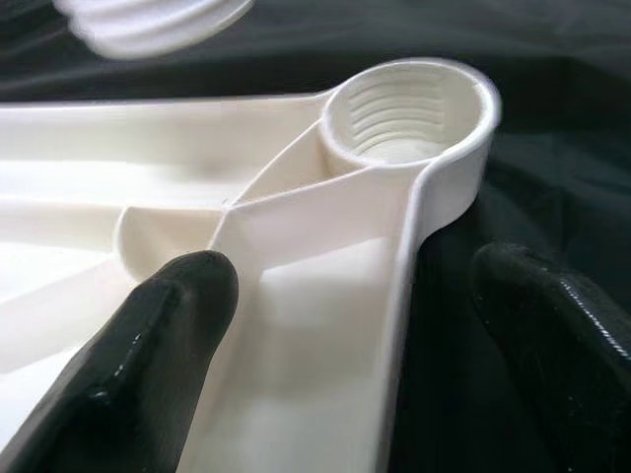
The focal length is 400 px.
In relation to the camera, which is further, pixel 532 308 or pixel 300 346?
pixel 300 346

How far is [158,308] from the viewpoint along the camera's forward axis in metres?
0.065

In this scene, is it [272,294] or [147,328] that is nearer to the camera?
[147,328]

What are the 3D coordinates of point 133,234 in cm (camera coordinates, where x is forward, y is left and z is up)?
(12.9, 6.0, 0.1)

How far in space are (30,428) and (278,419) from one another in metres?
0.057

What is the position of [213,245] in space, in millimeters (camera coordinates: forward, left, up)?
(123, 32, -3)

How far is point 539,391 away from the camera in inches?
2.83

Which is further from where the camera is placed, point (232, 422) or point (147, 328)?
point (232, 422)

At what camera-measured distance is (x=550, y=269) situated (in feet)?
0.243

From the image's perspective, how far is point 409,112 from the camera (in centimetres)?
14.0

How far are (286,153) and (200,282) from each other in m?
0.068

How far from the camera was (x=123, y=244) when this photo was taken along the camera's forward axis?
0.126 m

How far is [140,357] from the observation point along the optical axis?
0.189ft

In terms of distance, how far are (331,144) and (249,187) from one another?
2.9cm

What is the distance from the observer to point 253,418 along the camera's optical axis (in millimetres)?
99

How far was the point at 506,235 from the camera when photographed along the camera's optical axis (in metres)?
0.129

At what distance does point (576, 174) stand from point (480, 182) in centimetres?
3.2

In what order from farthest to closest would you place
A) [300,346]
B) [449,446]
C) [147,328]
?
1. [300,346]
2. [449,446]
3. [147,328]

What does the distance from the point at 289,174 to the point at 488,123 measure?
64 millimetres

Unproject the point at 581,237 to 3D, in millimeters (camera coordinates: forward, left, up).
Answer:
(123, -81, -1)

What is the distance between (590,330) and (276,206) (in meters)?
0.084

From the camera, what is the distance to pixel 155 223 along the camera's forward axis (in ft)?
0.428

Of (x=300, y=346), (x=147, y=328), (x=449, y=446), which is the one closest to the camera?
(x=147, y=328)
